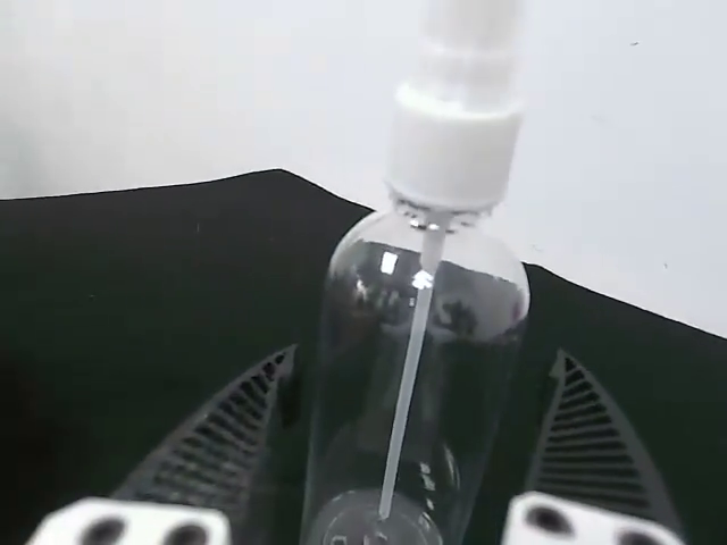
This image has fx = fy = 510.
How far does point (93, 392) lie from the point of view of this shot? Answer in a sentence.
The distance from the camera to point (93, 392) comes out to 190 millimeters.
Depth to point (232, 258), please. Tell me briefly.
Measured from the camera, point (232, 258) is 307 millimeters away.
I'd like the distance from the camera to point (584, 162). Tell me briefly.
Point (584, 162) lies at roughly 364 millimeters from the camera.
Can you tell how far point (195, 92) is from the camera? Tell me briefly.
The range from the camera to point (195, 92) is 574 millimeters.
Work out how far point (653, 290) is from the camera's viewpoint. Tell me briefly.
The distance between the lens and point (653, 290) is 359 millimeters.
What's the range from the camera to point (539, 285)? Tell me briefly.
By my estimate, point (539, 285) is 343 millimeters from the camera.
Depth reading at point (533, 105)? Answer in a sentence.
From where the picture was taken, point (533, 105) is about 372 millimeters away.
